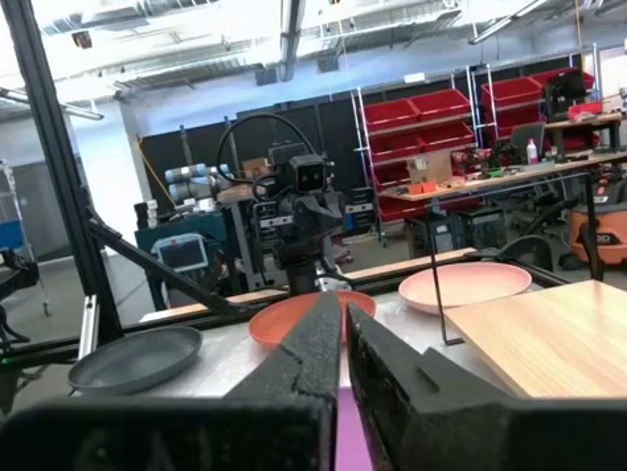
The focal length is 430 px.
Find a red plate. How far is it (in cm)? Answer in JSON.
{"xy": [275, 319], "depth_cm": 68.0}
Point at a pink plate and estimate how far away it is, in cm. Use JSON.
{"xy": [472, 281], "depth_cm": 70.5}
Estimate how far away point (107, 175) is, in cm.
438.6
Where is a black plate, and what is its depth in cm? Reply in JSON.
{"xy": [147, 357], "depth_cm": 66.2}
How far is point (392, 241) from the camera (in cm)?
377.5
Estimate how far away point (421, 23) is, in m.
4.33
